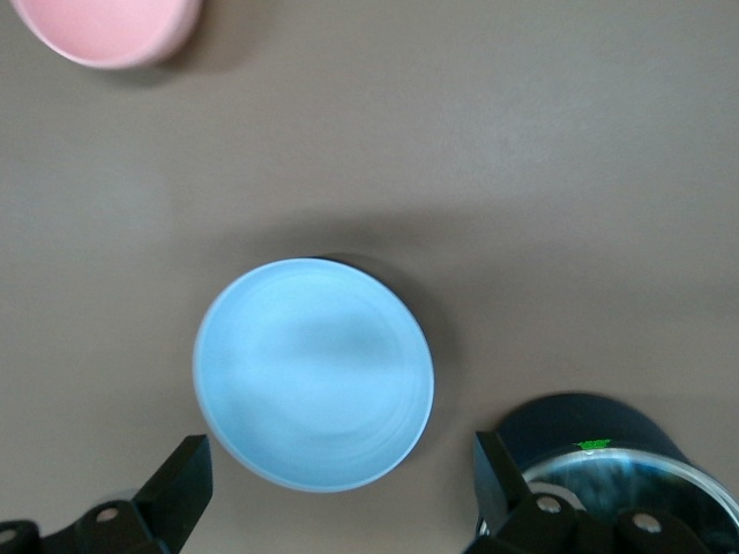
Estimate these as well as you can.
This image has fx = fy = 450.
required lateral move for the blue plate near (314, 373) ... Left
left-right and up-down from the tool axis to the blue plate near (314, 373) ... Left 1.5 inches, then down 1.9 inches
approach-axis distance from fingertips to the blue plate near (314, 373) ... 8.7 inches
